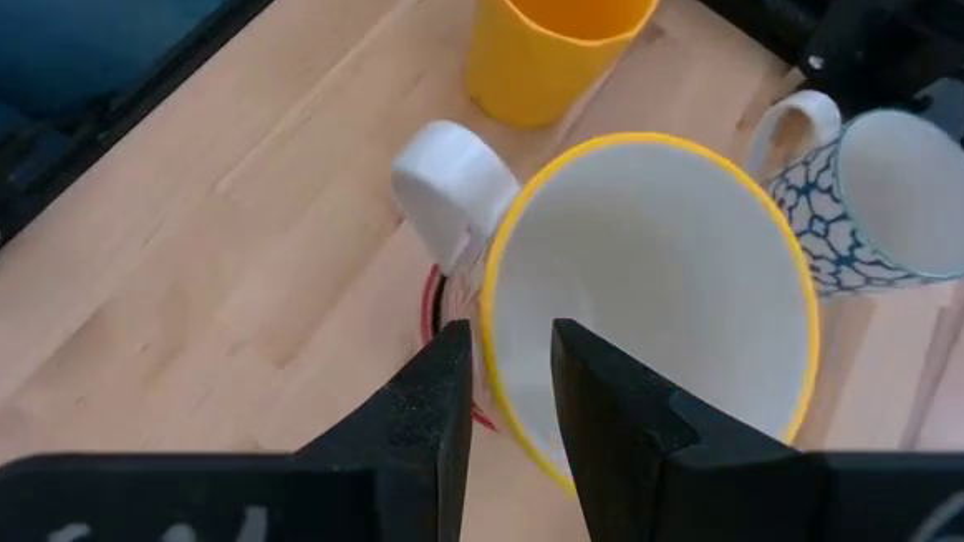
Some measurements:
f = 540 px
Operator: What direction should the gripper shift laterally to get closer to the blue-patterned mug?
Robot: right
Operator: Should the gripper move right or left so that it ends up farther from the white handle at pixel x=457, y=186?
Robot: right
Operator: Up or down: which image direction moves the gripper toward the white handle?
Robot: up
